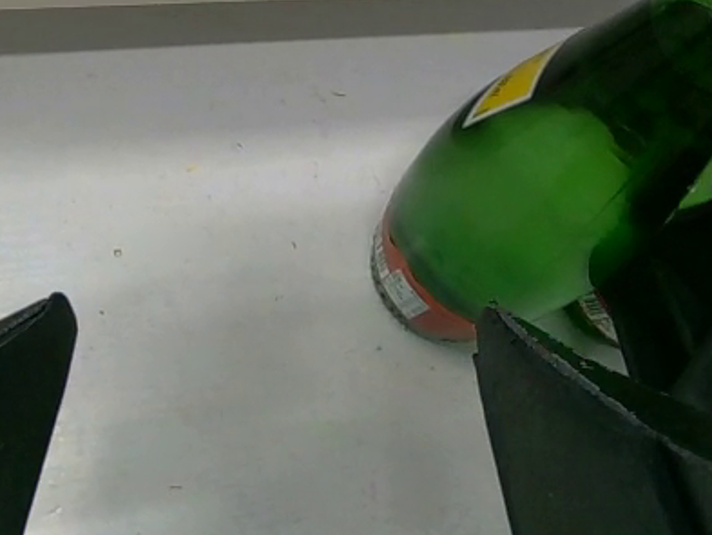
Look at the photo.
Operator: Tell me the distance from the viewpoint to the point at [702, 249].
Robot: About 20.2 centimeters.
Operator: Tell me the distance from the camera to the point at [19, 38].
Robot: About 26.4 centimeters.
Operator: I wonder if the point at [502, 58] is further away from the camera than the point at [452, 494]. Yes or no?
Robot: Yes.
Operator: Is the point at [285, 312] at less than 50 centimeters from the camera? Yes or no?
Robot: Yes.
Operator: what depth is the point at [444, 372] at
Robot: About 27.1 centimeters.
